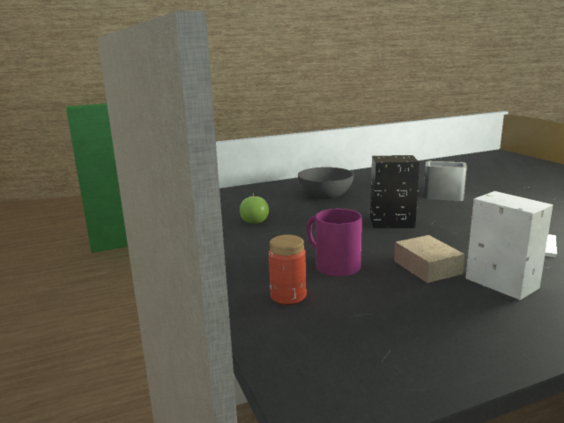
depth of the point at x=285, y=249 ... 76.9 cm.
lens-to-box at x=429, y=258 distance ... 86.0 cm.
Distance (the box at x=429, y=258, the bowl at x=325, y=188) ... 46.7 cm.
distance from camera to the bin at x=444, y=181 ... 127.6 cm.
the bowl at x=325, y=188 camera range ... 128.0 cm.
